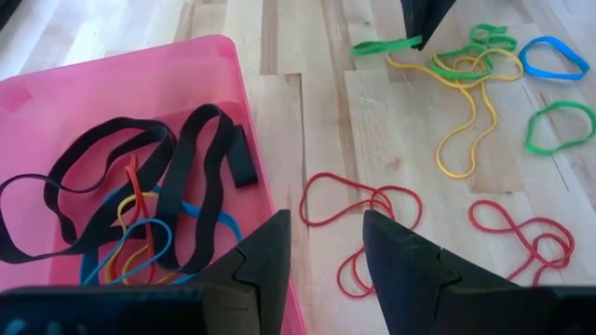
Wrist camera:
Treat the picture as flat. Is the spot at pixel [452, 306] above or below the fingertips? below
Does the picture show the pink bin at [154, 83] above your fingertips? yes
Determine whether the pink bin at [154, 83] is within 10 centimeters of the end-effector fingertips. no
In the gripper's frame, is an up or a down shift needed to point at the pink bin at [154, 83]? up
